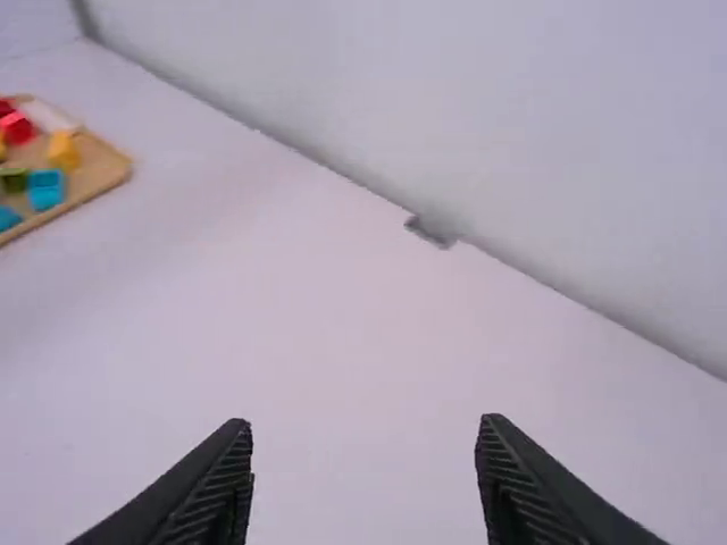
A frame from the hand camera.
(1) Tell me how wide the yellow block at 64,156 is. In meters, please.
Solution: 0.039 m
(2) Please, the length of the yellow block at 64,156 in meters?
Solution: 0.054 m
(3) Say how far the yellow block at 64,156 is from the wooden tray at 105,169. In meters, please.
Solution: 0.046 m
